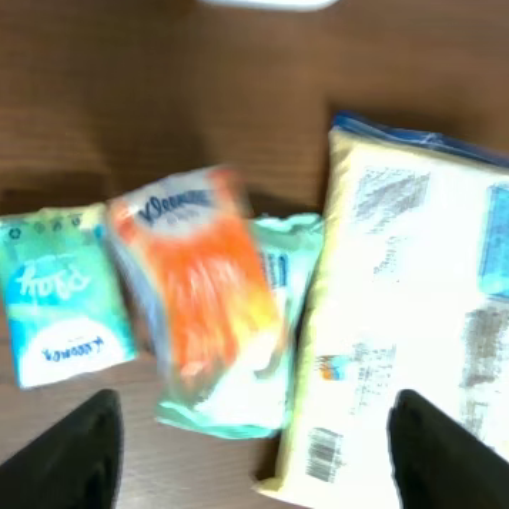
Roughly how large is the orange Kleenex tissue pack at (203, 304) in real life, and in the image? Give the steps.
Real span ~ 13.0 cm
Opposite edges: (170, 177), (239, 438)
Span in pixels = sqrt((239 - 170)**2 + (438 - 177)**2) = 270 px
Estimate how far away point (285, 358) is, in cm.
23.3
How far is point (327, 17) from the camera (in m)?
0.273
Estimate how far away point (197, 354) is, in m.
0.209
